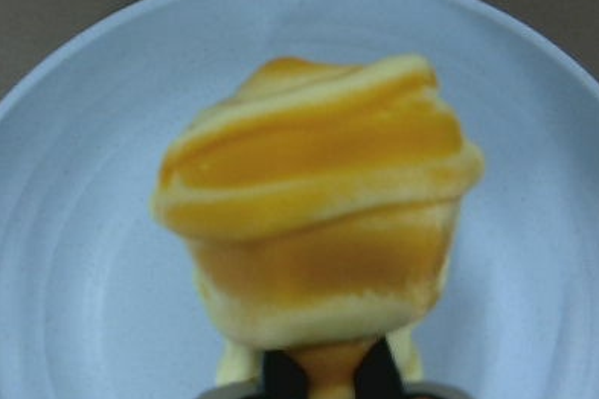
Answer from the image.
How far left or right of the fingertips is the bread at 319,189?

left 0.3cm

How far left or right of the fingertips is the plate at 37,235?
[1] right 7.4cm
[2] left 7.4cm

2

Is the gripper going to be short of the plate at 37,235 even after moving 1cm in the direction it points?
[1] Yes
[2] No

1

